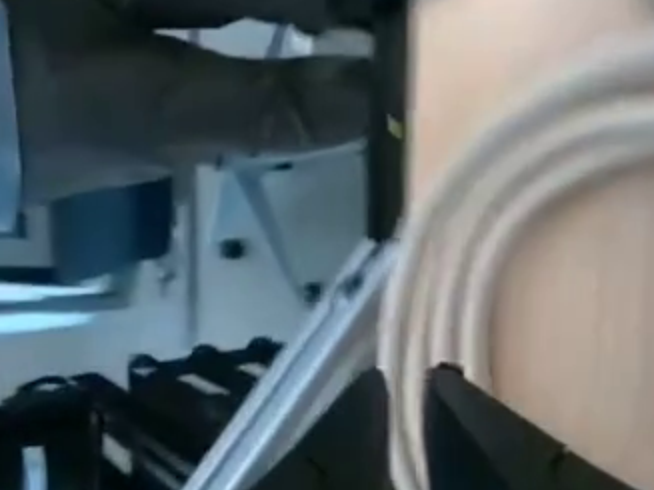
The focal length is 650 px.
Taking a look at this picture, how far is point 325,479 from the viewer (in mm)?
65

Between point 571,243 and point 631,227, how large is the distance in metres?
0.016

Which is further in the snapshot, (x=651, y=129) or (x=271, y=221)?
(x=271, y=221)

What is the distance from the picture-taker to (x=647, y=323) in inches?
5.99

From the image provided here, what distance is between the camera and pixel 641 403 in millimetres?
153

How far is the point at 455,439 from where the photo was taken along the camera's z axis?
83 millimetres

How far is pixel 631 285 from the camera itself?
155 mm

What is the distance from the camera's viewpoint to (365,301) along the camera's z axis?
0.694 ft

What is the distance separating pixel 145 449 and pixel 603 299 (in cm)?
27.6

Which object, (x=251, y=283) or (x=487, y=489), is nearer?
(x=487, y=489)

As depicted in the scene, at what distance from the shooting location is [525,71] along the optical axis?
177mm

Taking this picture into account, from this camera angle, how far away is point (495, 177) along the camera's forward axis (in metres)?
0.164

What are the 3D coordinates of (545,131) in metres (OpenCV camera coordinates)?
(0.051, -0.027, 0.153)

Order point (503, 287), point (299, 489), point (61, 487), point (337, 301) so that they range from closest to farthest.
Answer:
point (299, 489) → point (503, 287) → point (337, 301) → point (61, 487)

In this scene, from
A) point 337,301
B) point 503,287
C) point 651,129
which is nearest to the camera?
point 651,129

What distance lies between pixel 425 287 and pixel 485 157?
4.1cm

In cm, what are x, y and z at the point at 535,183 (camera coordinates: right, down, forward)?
(5.1, -1.5, 16.0)

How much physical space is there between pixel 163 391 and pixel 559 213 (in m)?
0.274

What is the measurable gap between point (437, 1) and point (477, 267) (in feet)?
0.274

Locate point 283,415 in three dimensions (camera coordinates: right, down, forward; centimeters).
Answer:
(-1.3, 5.2, 19.4)

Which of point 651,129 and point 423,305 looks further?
point 423,305

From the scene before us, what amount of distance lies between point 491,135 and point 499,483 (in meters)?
0.109

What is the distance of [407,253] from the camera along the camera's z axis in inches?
7.11
